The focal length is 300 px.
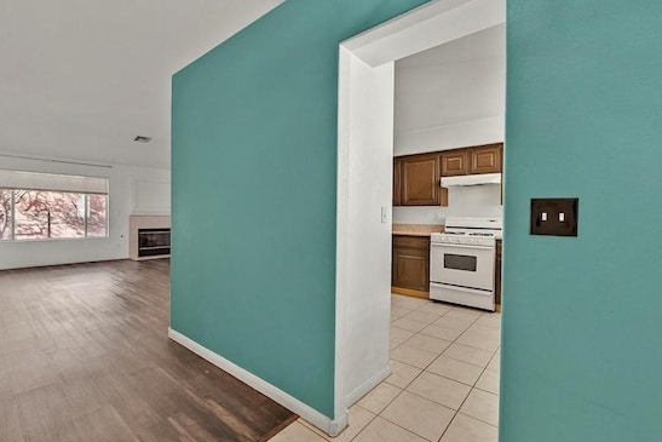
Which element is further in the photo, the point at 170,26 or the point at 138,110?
the point at 138,110

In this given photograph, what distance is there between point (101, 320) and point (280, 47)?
356 cm

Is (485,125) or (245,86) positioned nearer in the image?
(245,86)

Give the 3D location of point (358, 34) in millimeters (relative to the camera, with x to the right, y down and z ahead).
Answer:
(145, -992, 1598)

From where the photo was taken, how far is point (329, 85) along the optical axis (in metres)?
1.73

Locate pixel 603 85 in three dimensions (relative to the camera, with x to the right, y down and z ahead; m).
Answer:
(0.87, -0.44, 0.99)

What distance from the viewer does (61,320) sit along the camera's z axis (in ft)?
11.2

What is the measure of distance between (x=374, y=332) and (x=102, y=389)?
1969 millimetres

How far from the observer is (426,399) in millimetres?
2079

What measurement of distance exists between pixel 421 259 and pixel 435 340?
1696 millimetres

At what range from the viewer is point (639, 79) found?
37.0 inches

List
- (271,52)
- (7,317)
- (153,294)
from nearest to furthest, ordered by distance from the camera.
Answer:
(271,52) < (7,317) < (153,294)

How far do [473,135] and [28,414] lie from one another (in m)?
5.46

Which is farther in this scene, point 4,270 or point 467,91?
point 4,270

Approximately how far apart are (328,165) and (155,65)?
2.42 meters

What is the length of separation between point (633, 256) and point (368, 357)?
1.62m

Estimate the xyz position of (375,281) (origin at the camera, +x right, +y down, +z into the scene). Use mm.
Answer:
(324, 443, 2215)

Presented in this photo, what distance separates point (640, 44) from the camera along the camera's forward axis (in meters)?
0.94

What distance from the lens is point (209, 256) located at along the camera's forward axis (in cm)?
255

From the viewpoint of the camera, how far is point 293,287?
6.32 feet

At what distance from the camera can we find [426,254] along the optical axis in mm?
4560

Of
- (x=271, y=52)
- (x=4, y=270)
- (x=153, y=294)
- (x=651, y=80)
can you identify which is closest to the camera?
(x=651, y=80)

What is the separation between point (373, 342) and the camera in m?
2.19
